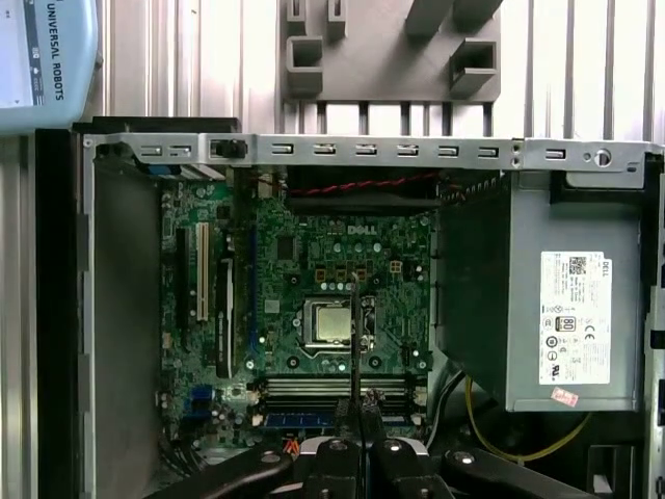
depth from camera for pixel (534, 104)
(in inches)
About 15.4 inches.
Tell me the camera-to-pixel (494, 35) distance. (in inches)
Approximately 15.1 inches.
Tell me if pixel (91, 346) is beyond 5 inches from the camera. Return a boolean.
true
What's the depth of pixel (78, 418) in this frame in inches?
Roughly 8.7 inches from the viewpoint.
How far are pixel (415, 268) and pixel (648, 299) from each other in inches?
Approximately 7.0 inches.
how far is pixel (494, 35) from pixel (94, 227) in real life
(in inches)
The distance is about 14.8 inches.
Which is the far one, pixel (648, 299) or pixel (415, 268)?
It would be pixel (415, 268).
